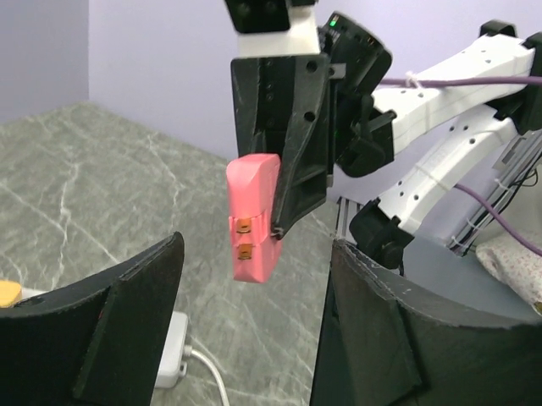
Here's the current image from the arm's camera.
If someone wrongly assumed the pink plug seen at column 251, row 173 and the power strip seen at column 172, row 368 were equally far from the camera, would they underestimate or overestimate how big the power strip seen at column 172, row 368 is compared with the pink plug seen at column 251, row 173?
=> Underestimate
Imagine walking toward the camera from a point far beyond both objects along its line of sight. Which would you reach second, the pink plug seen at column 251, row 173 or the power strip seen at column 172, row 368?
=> The pink plug
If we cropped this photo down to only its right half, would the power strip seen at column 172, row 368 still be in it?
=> No
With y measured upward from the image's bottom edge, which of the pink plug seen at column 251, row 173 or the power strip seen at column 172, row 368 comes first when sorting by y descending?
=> The pink plug
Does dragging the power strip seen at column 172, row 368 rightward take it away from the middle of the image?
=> No
